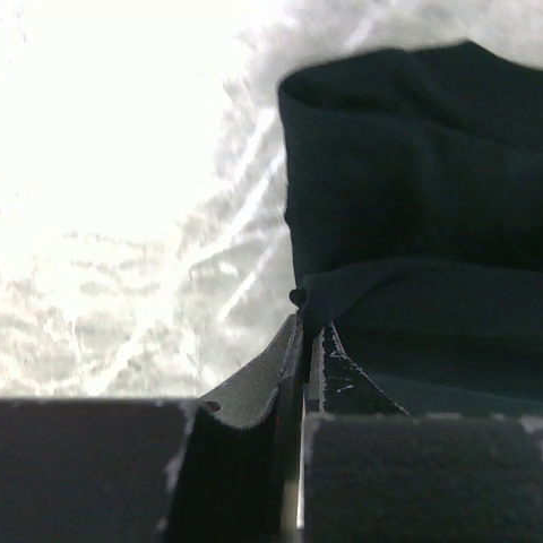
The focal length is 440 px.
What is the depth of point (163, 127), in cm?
17.4
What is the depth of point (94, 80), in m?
0.162
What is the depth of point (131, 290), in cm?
21.1
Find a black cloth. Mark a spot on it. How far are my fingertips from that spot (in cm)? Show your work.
Where the fingertips would meet: at (312, 327), depth ≈ 14.9 cm
Black cloth: at (491, 209), depth ≈ 20.7 cm
Forward = object depth − fingertip depth = 20.7 − 14.9 = 5.8 cm
Right of the fingertips ≈ 8.2 cm
Down from the fingertips ≈ -4.8 cm
Straight-line distance = √(forward² + right² + down²) = √(5.8² + 8.2² + (-4.8)²) = 11.1 cm
